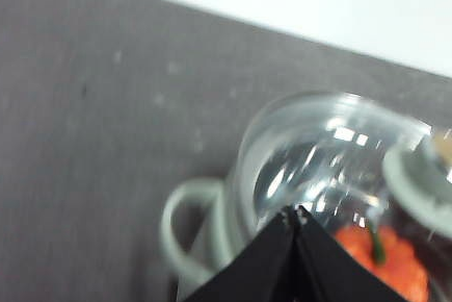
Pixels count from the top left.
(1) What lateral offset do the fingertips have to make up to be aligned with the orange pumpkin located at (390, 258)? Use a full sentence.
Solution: The sideways correction needed to align the end effector with the orange pumpkin located at (390, 258) is 7 cm to the right.
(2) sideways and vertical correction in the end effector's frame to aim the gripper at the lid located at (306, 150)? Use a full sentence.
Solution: The sideways and vertical offset from the gripper's axis to the lid located at (306, 150) is 1 cm to the right and 8 cm down.
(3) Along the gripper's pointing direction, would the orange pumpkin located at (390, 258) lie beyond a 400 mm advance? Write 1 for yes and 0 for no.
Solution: 0
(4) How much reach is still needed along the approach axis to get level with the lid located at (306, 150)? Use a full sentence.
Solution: Along the tool axis, the lid located at (306, 150) sits beyond the tool tip by 23 cm.
